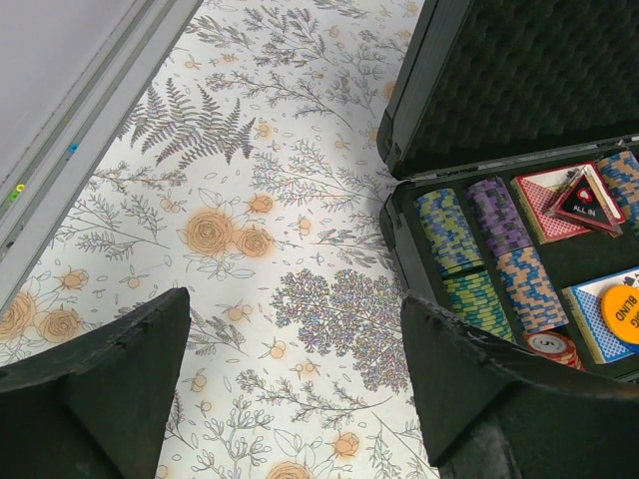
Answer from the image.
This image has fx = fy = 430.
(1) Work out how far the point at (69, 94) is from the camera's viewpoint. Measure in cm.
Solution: 44.1
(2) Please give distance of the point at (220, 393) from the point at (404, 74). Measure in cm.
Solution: 28.3
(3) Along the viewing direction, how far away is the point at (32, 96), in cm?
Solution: 39.7
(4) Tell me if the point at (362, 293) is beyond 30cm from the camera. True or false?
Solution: true
